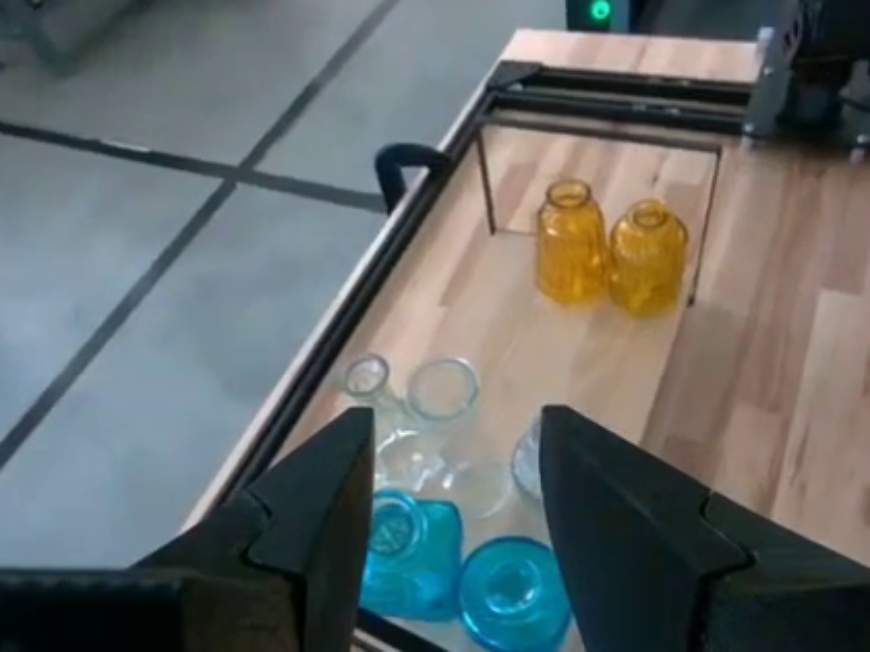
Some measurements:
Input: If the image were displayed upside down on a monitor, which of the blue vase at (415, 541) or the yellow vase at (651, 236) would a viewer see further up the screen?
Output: the blue vase
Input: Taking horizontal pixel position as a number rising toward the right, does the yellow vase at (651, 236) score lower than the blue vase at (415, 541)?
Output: no
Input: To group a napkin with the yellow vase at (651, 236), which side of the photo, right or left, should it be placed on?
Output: right
